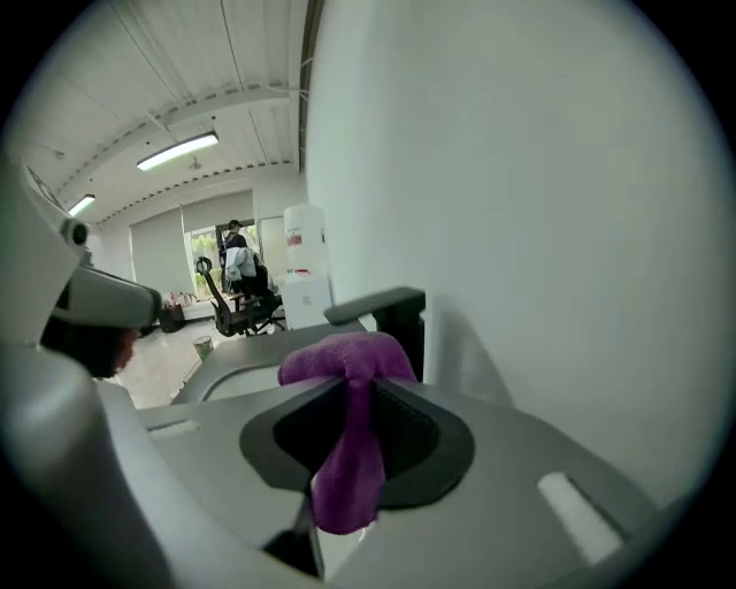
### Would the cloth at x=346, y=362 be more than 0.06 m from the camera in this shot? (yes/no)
yes

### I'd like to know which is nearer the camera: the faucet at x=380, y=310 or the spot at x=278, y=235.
That would be the faucet at x=380, y=310.

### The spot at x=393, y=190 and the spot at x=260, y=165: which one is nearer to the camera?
The spot at x=393, y=190.

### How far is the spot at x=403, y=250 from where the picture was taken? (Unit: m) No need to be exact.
0.25 m, roughly.

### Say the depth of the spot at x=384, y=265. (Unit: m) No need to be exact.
It's roughly 0.32 m from the lens.

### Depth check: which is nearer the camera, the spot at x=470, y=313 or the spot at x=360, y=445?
The spot at x=360, y=445, by the look of it.

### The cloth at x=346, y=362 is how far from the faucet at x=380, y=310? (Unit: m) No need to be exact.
Somewhere around 0.06 m.

